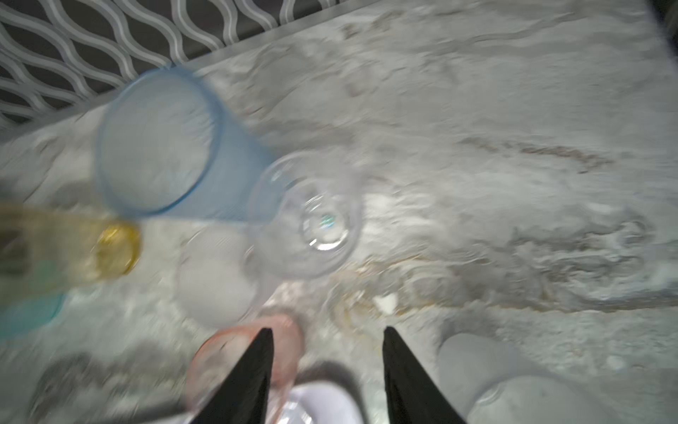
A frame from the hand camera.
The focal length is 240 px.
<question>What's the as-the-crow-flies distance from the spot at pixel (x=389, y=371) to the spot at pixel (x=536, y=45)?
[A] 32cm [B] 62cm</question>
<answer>[A] 32cm</answer>
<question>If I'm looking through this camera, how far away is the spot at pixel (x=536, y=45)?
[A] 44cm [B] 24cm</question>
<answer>[B] 24cm</answer>
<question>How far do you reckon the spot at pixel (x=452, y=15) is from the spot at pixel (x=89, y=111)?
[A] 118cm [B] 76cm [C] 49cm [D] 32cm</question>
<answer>[C] 49cm</answer>
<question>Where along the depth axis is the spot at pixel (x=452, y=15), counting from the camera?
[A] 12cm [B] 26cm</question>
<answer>[B] 26cm</answer>
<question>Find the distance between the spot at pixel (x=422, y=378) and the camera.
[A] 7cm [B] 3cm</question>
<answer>[A] 7cm</answer>
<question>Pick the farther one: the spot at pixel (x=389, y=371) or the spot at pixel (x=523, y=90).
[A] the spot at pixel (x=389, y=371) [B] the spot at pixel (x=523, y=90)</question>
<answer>[B] the spot at pixel (x=523, y=90)</answer>
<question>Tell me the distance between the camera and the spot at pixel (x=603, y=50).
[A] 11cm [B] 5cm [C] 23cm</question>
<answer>[C] 23cm</answer>
